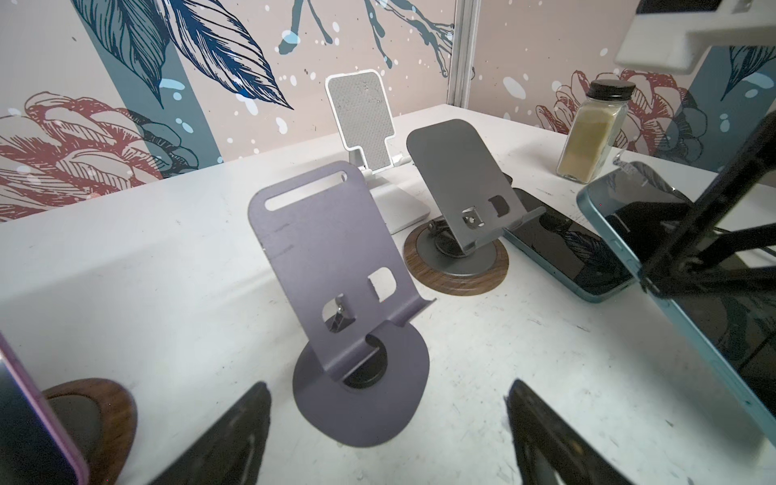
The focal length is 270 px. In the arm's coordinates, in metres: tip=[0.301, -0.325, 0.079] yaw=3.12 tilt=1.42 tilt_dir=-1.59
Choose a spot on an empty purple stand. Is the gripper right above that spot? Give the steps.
Empty purple stand: pixel (336, 260)
Going straight down, the gripper lands at: (389, 467)
Offset right in the image: about -0.023 m
Offset up in the image: about 0.051 m
Image right, in the arm's axes = (cos(yaw), sin(yaw)) = (cos(3.12), sin(3.12)) = (-1.000, 0.022)
Image up, in the arm's axes = (-sin(yaw), cos(yaw)) = (-0.022, -1.000)
Move = offset right * image right + offset up * image up = -0.023 * (-1.000, 0.022) + 0.051 * (-0.022, -1.000) = (0.022, -0.052) m
Goal = tip + move = (0.301, -0.325) + (0.022, -0.052) = (0.323, -0.377) m
Distance to move = sqrt(0.022^2 + (-0.052)^2) = 0.056 m
Lined up (within 0.02 m)? 0.056 >= 0.02, so no
